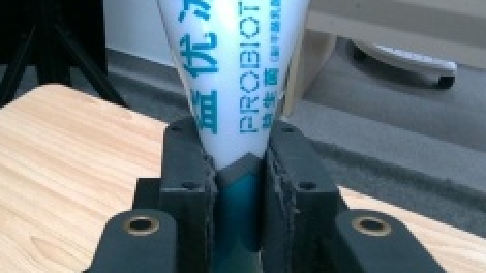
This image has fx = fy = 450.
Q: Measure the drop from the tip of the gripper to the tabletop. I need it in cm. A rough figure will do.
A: About 20 centimetres
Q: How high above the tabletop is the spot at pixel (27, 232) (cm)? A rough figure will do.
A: About 0 centimetres
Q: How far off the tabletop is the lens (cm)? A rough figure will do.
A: About 27 centimetres
